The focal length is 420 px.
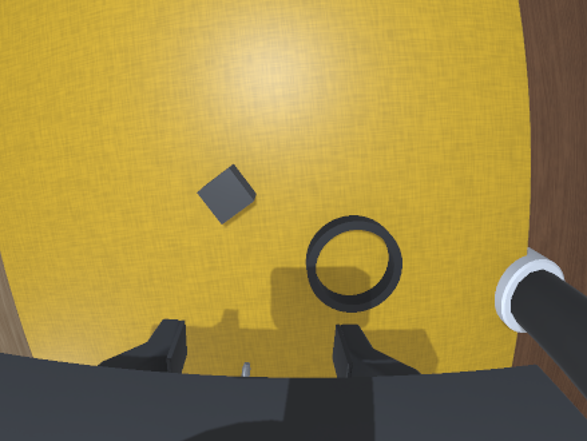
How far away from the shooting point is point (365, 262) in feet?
1.37

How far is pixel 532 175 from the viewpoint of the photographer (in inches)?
47.77

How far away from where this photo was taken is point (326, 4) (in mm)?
358

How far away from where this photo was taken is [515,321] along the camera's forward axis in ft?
1.38

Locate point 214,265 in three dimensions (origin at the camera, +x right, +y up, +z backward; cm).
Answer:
(-7.9, -4.5, -41.5)

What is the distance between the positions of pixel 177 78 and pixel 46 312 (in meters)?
0.30

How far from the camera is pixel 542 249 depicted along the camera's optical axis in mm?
1274

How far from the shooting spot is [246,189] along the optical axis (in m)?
0.37

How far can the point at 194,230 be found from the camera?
0.41m

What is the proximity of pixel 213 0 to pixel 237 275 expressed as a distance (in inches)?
10.69

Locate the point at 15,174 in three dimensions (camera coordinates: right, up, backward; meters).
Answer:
(-0.300, 0.053, -0.384)

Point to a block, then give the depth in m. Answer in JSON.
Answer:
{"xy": [227, 194], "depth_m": 0.362}

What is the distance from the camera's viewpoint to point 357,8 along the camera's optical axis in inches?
14.15
